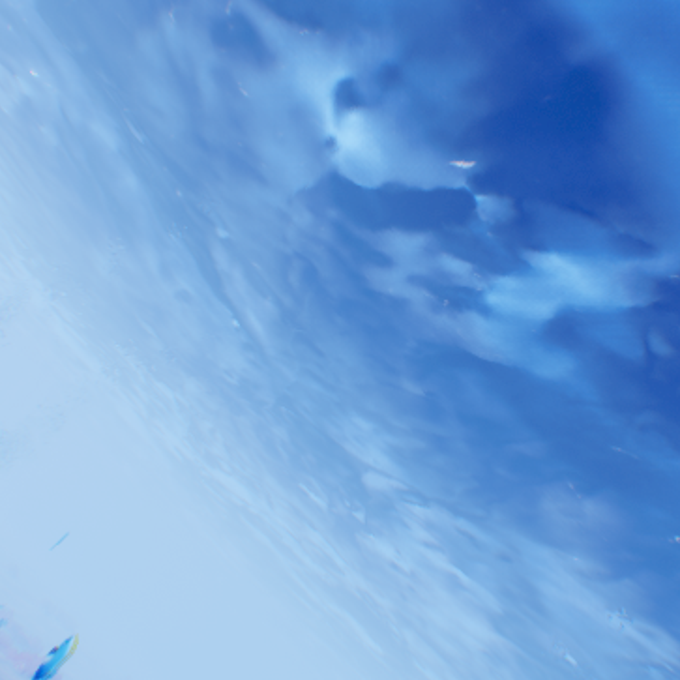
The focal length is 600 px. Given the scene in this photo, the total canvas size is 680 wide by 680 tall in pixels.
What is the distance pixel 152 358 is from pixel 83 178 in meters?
12.5

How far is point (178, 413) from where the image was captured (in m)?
37.5

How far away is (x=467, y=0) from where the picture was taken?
7666 millimetres

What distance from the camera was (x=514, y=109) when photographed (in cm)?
816

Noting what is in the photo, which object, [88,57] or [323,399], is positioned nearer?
[88,57]

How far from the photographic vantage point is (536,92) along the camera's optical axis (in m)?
7.75

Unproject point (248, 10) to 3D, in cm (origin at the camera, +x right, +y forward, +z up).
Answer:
(-162, 1084, 598)

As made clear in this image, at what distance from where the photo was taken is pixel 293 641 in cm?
7531

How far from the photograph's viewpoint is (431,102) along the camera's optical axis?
9.13m

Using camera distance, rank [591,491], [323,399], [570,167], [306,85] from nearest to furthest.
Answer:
[570,167]
[306,85]
[591,491]
[323,399]

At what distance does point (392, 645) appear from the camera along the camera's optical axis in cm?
3637

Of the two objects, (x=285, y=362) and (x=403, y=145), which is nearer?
(x=403, y=145)

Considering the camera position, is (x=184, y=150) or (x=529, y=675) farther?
(x=529, y=675)

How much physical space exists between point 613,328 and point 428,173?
404 cm

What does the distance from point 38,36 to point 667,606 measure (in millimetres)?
22394

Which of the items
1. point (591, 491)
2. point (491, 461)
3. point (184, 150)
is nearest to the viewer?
point (591, 491)

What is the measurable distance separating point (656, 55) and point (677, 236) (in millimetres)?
2369

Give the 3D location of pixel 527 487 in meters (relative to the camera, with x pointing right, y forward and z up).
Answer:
(4.57, 14.24, -3.55)

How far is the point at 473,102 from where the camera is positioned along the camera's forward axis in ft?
28.1

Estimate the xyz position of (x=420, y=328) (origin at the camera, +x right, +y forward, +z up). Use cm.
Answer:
(185, 1326, 27)

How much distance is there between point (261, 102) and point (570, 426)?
29.7ft

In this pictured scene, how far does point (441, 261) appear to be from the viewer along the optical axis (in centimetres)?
1133

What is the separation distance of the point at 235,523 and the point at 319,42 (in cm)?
4439
